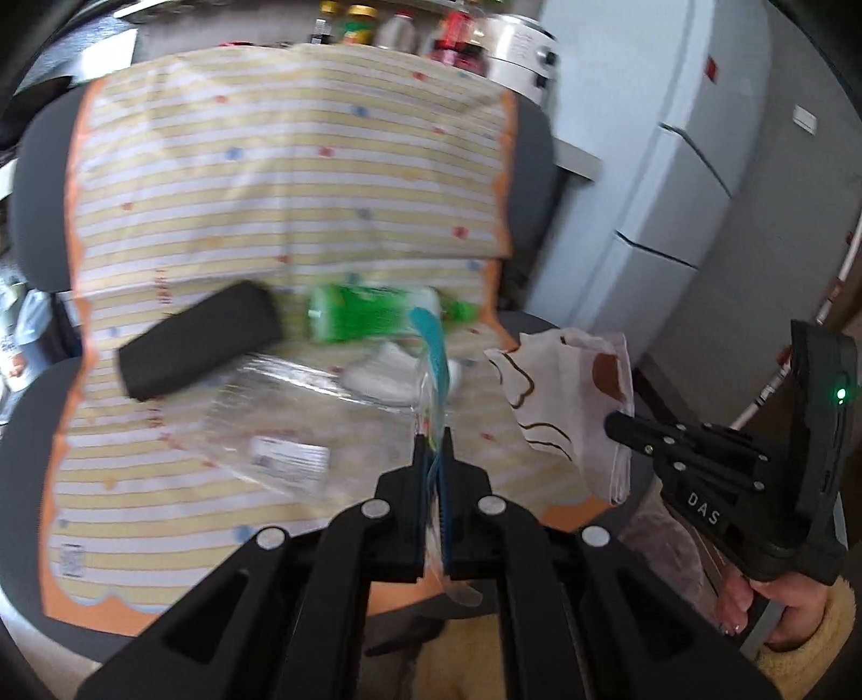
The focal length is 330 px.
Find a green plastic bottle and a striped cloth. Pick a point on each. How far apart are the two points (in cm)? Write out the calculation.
Green plastic bottle: pixel (342, 312), depth ≈ 33.8 cm
Striped cloth: pixel (297, 168), depth ≈ 27.2 cm
Gap across the image ≈ 14.7 cm
Depth gap = 33.8 − 27.2 = 6.6 cm
Straight-line distance = √(gap across the image² + depth gap²) = √(14.7² + 6.6²) = 16.1 cm
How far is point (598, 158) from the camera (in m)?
0.552
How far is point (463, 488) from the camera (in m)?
0.089
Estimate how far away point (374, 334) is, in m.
0.376
